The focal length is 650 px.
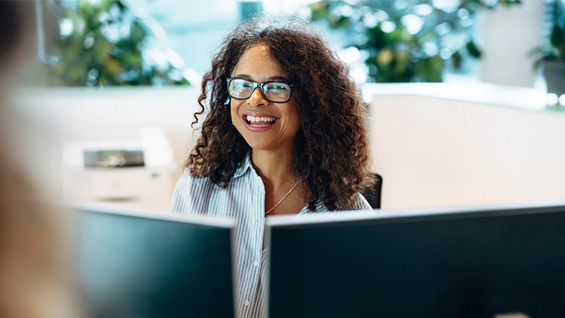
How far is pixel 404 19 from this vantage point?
5.24m

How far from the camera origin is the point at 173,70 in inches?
184

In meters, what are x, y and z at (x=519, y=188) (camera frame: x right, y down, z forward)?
(0.77, 0.09, 2.11)

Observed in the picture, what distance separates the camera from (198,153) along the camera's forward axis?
5.63 feet

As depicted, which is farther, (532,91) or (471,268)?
(532,91)

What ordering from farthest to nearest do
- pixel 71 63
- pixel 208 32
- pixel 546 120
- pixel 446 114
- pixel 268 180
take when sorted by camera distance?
pixel 208 32
pixel 71 63
pixel 446 114
pixel 546 120
pixel 268 180

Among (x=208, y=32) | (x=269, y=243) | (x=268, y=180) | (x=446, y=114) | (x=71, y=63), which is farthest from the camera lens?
(x=208, y=32)

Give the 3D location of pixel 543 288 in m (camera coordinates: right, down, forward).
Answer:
(0.35, 0.17, 0.86)

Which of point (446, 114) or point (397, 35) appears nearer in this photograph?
point (446, 114)

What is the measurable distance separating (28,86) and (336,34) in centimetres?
490

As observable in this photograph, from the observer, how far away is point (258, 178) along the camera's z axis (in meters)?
1.54

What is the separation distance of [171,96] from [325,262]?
9.48ft

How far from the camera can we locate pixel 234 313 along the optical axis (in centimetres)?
77

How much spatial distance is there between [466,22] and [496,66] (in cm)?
48

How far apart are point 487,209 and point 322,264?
0.73 feet

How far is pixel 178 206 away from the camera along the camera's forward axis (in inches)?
63.2

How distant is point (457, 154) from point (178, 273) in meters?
1.86

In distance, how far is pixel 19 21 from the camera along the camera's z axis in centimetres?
47

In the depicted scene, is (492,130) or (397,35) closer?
(492,130)

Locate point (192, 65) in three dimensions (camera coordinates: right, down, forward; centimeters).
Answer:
(-71, -74, 513)

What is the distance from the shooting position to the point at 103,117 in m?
3.46

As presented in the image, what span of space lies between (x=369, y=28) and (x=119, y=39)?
1.90 metres

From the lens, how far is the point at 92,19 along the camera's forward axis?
4379 mm
